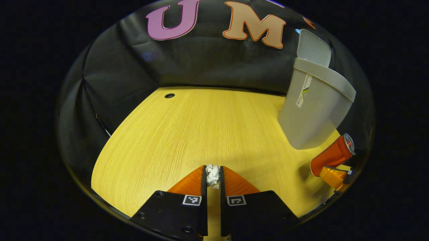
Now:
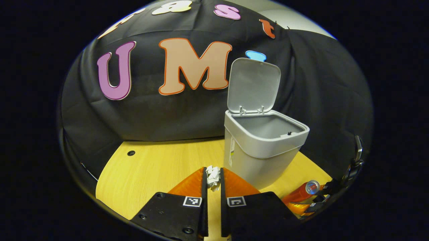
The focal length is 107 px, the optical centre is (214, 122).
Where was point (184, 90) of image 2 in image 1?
[246, 39]
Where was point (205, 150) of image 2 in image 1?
[255, 100]
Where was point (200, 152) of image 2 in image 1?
[250, 100]
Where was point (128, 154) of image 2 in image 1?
[165, 96]
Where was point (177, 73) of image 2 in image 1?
[242, 25]
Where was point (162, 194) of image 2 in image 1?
on the gripper
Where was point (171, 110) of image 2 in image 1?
[229, 54]
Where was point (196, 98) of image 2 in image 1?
[254, 49]
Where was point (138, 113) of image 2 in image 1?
[192, 52]
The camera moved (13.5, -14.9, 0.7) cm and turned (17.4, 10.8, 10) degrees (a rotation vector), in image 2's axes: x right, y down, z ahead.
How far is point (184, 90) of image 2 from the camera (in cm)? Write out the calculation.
Same point in image 1: (246, 39)
Lens distortion: too large to triangulate
Depth: about 44.3 cm
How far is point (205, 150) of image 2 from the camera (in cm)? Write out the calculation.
Same point in image 1: (255, 100)
Lens distortion: too large to triangulate
Depth: about 51.8 cm
